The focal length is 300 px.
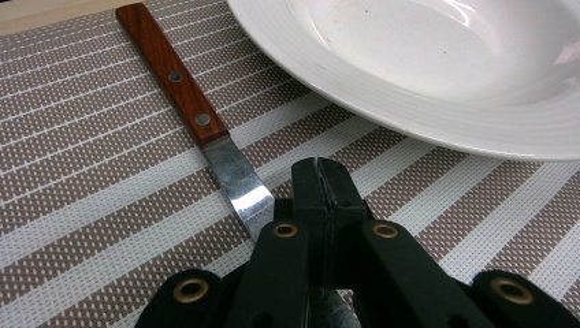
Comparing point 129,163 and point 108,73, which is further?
point 108,73

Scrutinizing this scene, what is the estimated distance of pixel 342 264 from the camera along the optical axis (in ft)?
0.254

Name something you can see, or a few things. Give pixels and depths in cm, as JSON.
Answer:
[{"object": "knife", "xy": [205, 129], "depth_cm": 11.7}]

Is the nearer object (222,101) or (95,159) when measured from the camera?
(95,159)

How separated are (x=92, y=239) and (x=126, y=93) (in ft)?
0.220

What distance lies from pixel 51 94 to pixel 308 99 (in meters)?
0.113

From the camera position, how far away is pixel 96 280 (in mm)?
93

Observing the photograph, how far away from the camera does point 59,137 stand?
118mm

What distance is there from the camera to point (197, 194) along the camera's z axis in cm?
11.1

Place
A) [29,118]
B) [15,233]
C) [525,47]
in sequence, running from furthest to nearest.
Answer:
1. [525,47]
2. [29,118]
3. [15,233]

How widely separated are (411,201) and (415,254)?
0.060 meters

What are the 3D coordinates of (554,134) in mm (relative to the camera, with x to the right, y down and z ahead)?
(89, -10, 99)

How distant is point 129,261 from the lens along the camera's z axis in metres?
0.096

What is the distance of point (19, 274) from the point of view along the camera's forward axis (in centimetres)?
9.2

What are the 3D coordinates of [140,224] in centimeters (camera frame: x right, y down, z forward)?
(-5.2, 2.1, 10.3)

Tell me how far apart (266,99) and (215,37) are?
0.051 m

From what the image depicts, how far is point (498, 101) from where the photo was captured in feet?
0.446

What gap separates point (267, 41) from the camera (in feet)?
0.350
